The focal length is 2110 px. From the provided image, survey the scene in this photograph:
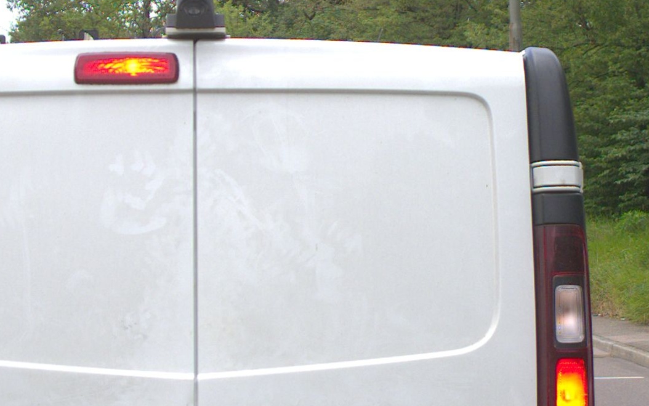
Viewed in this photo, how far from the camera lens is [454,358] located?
15.3ft

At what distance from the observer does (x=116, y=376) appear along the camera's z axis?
4572 millimetres

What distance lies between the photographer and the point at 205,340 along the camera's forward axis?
4611 millimetres

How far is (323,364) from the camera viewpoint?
461 centimetres

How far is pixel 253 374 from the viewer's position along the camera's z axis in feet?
15.2

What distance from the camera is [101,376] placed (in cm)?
460

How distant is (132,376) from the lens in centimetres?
457

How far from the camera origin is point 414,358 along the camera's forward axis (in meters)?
4.66

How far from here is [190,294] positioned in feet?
15.2
